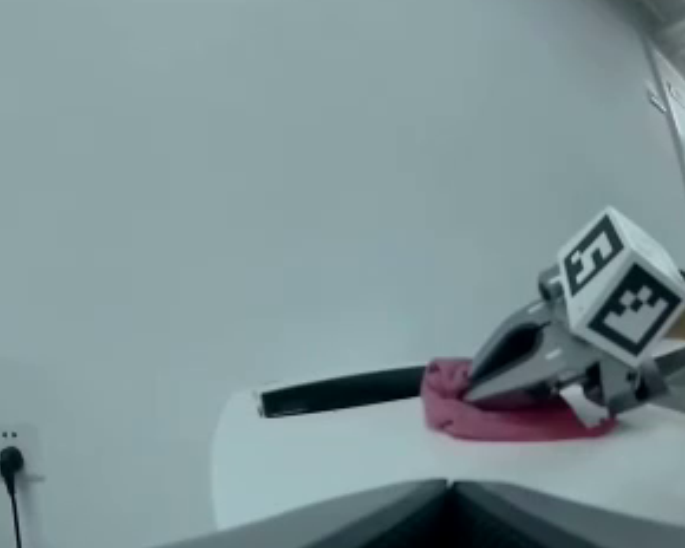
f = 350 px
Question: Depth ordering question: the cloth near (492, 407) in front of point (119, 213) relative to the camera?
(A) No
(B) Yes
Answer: B

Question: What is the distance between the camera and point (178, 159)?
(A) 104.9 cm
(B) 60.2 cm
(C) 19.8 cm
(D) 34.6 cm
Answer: B

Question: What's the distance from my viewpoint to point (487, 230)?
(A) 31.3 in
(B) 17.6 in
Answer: A

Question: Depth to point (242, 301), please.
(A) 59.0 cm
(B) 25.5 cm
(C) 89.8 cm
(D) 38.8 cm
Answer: A

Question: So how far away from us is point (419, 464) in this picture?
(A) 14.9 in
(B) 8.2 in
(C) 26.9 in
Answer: B

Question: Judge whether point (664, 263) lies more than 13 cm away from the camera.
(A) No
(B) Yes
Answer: B

